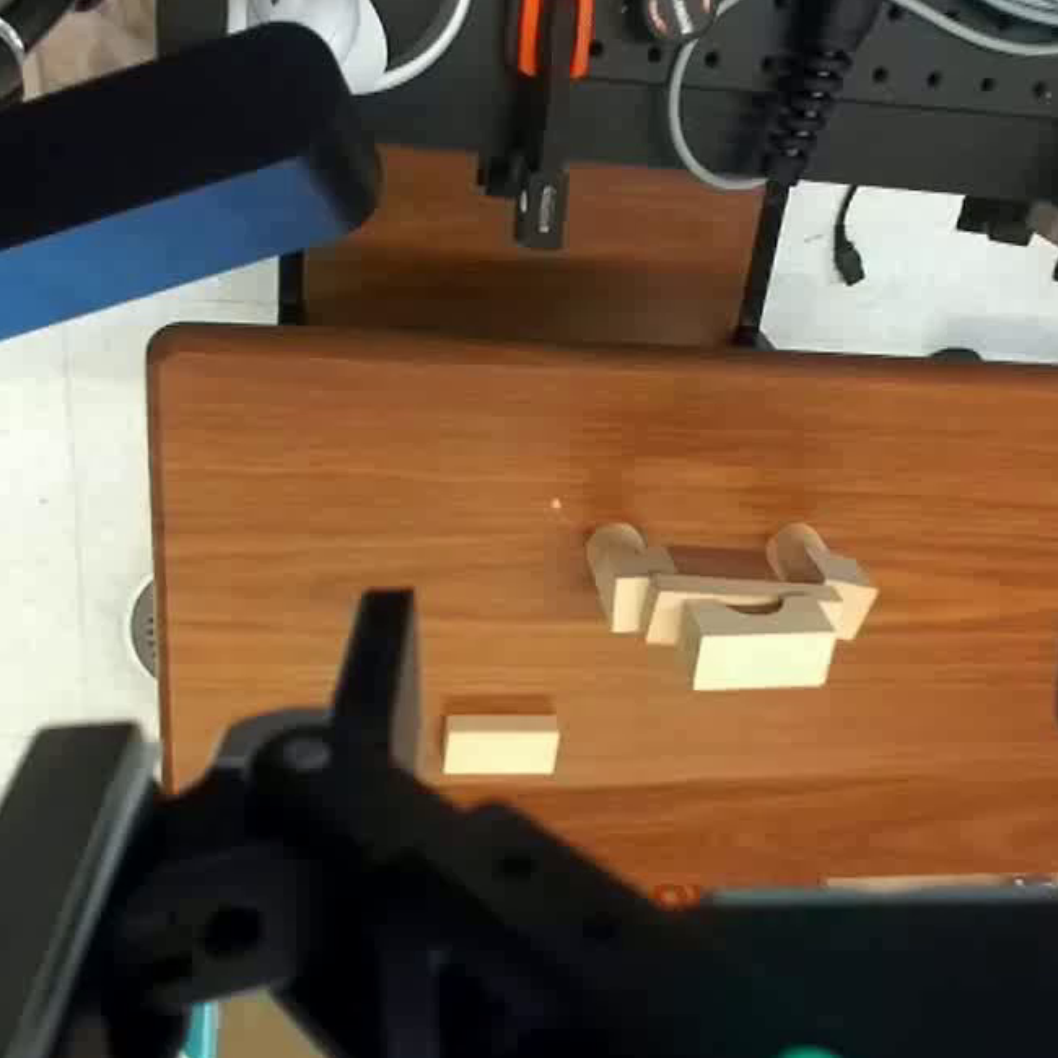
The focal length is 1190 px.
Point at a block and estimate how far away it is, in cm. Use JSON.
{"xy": [749, 651], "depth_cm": 54.6}
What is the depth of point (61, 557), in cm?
146.1
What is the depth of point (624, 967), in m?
0.080
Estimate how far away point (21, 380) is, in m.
1.335
